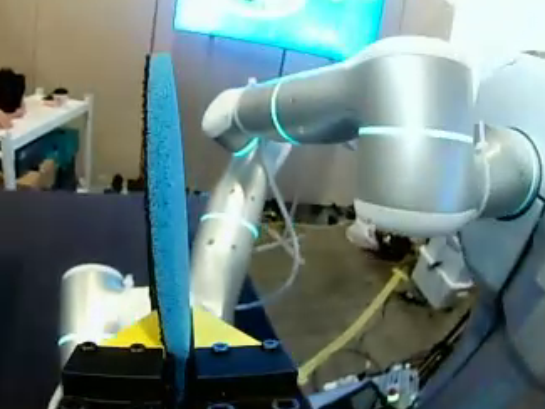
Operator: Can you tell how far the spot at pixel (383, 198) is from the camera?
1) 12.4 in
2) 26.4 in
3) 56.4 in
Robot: 1) 12.4 in
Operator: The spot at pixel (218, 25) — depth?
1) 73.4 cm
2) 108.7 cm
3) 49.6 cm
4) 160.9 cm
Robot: 4) 160.9 cm
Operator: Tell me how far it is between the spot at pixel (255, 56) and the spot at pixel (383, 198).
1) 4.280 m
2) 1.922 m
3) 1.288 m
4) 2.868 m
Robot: 2) 1.922 m
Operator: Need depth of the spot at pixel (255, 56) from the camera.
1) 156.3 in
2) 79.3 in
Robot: 2) 79.3 in
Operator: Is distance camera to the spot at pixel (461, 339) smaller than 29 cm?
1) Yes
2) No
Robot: 2) No
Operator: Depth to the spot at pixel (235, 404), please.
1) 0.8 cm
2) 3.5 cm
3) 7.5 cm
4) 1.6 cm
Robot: 3) 7.5 cm
